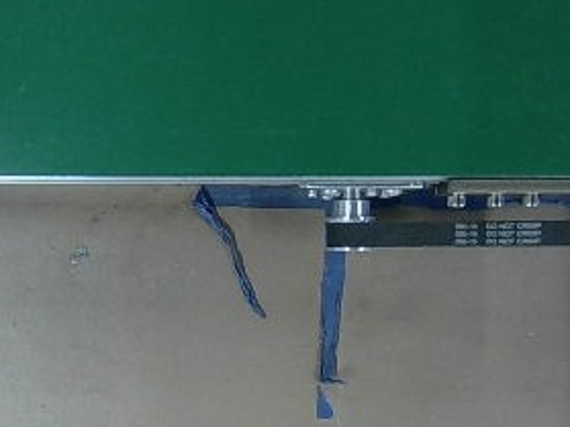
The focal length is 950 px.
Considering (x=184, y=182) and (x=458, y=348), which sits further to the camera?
(x=458, y=348)

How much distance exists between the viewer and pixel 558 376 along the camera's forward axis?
444 millimetres

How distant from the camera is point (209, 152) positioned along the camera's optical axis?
0.367 m

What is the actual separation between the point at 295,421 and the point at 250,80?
162mm

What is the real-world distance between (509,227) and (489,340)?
0.081m

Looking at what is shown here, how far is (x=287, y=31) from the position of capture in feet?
1.224

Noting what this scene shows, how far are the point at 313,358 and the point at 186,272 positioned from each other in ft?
0.232

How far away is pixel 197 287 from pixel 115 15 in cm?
13.0

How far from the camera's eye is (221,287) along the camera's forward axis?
0.436 metres

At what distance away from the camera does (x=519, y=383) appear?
442 mm

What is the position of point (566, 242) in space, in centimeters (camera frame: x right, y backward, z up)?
(10.8, -37.7, -1.2)

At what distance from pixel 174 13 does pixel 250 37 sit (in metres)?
0.030

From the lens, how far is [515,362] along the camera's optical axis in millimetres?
443

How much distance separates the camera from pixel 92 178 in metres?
0.368

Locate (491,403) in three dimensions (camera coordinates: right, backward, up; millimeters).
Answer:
(95, -441, -88)

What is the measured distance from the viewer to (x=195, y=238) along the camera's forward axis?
43.6 centimetres

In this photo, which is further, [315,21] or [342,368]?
[342,368]

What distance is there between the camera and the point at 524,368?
0.443 m

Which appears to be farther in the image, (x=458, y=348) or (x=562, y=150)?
(x=458, y=348)

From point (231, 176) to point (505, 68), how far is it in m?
0.111

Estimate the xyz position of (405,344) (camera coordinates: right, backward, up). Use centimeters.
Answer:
(5.5, -44.0, -6.0)
